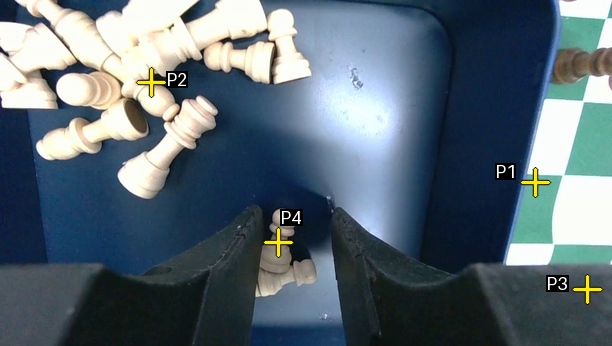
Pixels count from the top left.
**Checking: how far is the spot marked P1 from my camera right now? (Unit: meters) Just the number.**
0.157

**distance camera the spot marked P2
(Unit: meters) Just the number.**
0.123

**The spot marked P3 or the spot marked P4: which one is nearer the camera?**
spot marked P3

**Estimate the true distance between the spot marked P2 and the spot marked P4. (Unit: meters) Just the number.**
0.086

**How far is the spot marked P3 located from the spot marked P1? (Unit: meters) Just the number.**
0.154

